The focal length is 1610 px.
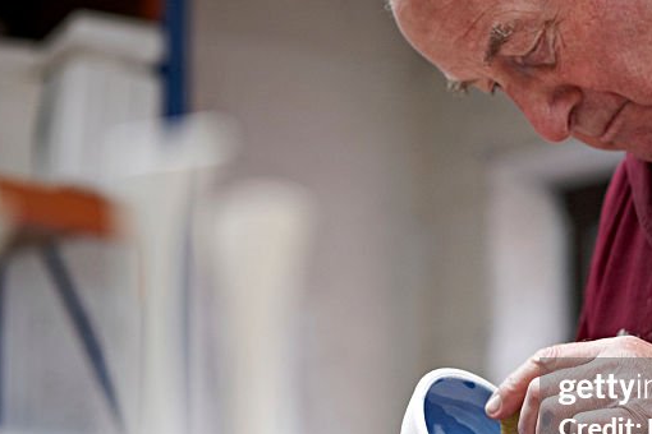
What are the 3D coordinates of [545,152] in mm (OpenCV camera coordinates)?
(527, -156, 3847)

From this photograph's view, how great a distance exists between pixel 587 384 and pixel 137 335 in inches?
23.2

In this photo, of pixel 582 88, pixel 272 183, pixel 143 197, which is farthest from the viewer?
pixel 272 183

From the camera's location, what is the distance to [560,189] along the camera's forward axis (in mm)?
4013

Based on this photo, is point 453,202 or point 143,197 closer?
point 143,197

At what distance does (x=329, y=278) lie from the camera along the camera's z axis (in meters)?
3.94

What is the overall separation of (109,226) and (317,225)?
1092 millimetres

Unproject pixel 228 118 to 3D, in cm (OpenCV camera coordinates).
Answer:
(-23, -23, 383)

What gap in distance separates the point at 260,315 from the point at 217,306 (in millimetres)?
21

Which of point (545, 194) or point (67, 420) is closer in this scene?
point (67, 420)

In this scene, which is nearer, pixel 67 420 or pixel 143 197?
pixel 143 197

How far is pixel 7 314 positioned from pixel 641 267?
1584 millimetres

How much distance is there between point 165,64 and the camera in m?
3.10

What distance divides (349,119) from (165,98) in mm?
1036

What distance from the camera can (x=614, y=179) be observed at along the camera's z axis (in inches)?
69.0

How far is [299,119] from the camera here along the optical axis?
3974 millimetres

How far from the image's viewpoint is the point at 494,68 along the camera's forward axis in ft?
5.00

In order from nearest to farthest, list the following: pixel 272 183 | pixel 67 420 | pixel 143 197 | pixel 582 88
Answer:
pixel 143 197 < pixel 582 88 < pixel 67 420 < pixel 272 183

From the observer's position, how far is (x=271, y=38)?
396cm

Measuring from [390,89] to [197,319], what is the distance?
3.58 metres

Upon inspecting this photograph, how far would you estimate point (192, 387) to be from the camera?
64 cm

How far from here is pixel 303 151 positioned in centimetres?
397

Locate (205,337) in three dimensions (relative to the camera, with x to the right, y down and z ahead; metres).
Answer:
(-0.05, 0.05, 0.65)
